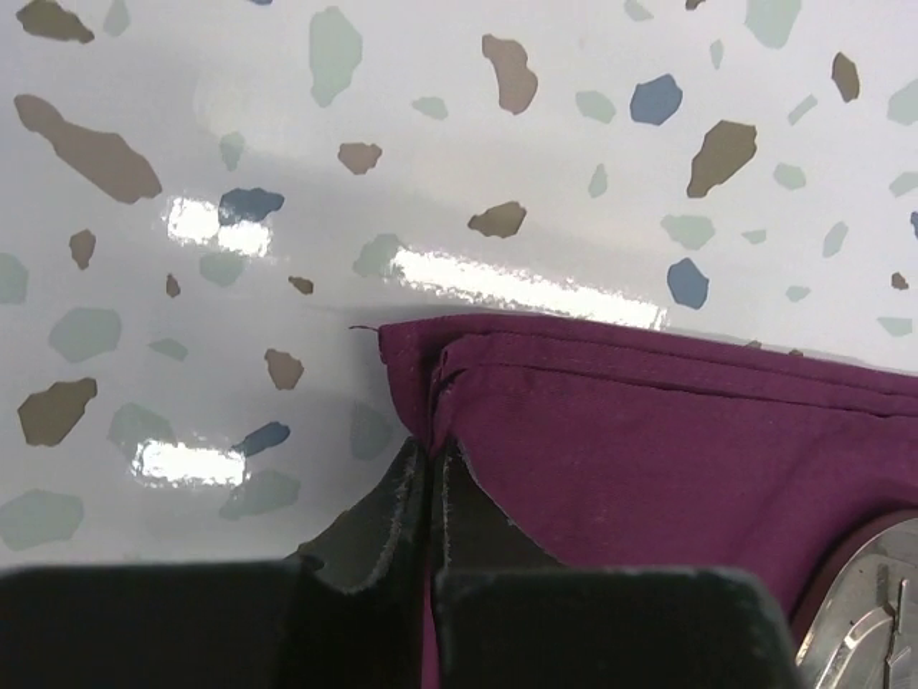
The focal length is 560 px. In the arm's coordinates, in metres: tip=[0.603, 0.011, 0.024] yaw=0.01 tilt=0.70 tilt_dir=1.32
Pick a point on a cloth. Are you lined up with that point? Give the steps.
Cloth: pixel (636, 448)
Going straight down, the gripper lands at: (436, 439)
Offset right in the picture ≈ 0.059 m
Offset up in the picture ≈ -0.007 m
Picture right, in the arm's axes = (cos(yaw), sin(yaw)) = (cos(0.01), sin(0.01)) = (1.000, 0.010)
Picture up, in the arm's axes = (-sin(yaw), cos(yaw)) = (-0.010, 1.000)
Move = offset right × picture right + offset up × picture up = 0.059 × (1.000, 0.010) + (-0.007) × (-0.010, 1.000) = (0.059, -0.006) m
Target = tip + move = (0.603, 0.011) + (0.059, -0.006) = (0.662, 0.005) m
Distance to move = √(0.059² + (-0.006)²) = 0.059 m
Lined up (within 0.02 m)? 0.059 ≥ 0.02, so no
